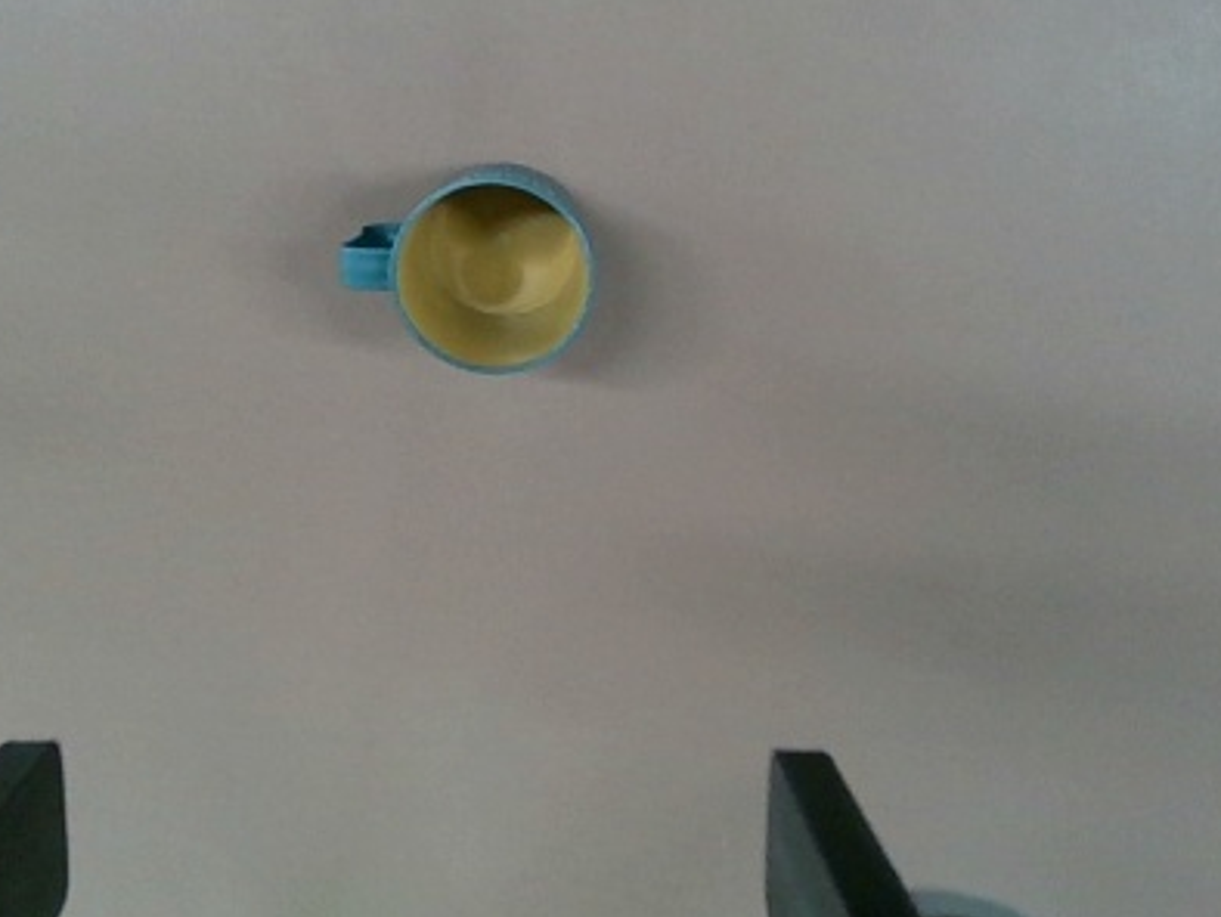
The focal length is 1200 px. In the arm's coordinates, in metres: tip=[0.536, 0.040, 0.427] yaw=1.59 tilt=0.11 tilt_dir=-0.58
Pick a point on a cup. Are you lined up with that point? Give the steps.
Cup: pixel (488, 271)
Spot straight below the gripper: (532, 279)
Error right in the picture ≈ -0.021 m
Error up in the picture ≈ 0.004 m
Picture right, in the arm's axes = (cos(yaw), sin(yaw)) = (cos(1.59), sin(1.59)) = (-0.019, 1.000)
Picture up, in the arm's axes = (-sin(yaw), cos(yaw)) = (-1.000, -0.019)
Move = error right * picture right + error up * picture up = -0.021 * (-0.019, 1.000) + 0.004 * (-1.000, -0.019) = (-0.004, -0.021) m
Goal = tip + move = (0.536, 0.040) + (-0.004, -0.021) = (0.532, 0.019) m
Length of the move = sqrt((-0.004)^2 + (-0.021)^2) = 0.021 m
Lined up (within 0.02 m)? 0.021 >= 0.02, so no
